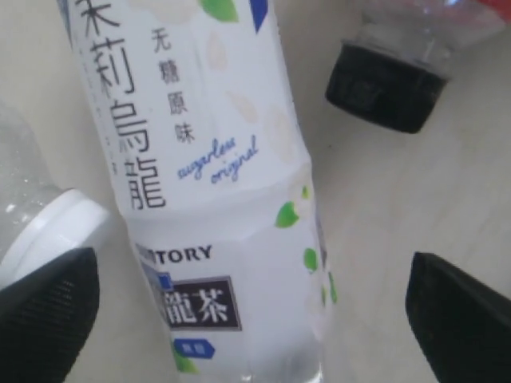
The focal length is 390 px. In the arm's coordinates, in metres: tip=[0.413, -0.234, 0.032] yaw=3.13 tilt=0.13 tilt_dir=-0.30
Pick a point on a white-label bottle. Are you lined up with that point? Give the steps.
White-label bottle: pixel (208, 159)
Spot straight below the gripper: (259, 278)
Error right in the picture ≈ -0.011 m
Error up in the picture ≈ 0.041 m
Picture right, in the arm's axes = (cos(yaw), sin(yaw)) = (cos(3.13), sin(3.13)) = (-1.000, 0.012)
Picture up, in the arm's axes = (-sin(yaw), cos(yaw)) = (-0.012, -1.000)
Move = error right × picture right + error up × picture up = -0.011 × (-1.000, 0.012) + 0.041 × (-0.012, -1.000) = (0.011, -0.041) m
Target = tip + move = (0.413, -0.234) + (0.011, -0.041) = (0.424, -0.275) m
Length of the move = √(0.011² + (-0.041)²) = 0.042 m
Lined up (within 0.02 m)? 0.042 ≥ 0.02, so no
